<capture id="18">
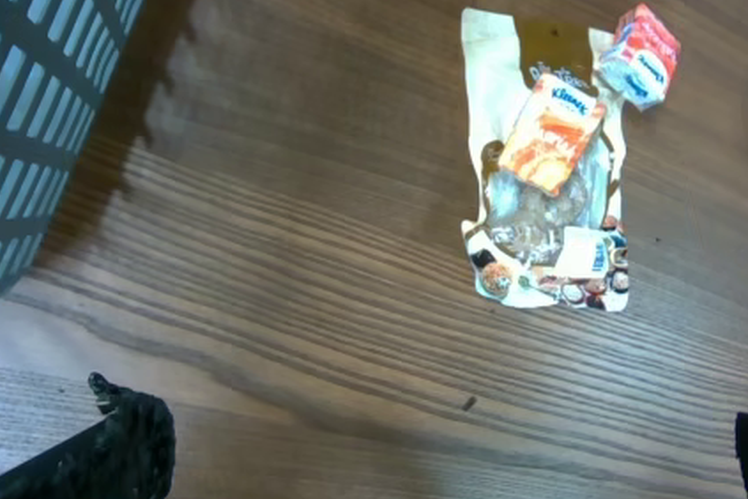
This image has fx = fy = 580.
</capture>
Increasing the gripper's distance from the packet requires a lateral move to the left.
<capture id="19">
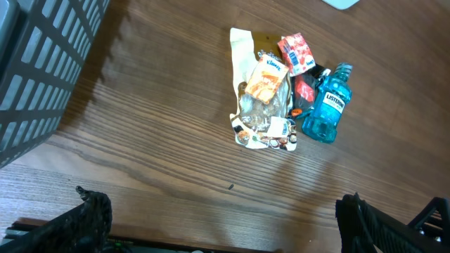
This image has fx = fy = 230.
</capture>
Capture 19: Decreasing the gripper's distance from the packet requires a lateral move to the right.
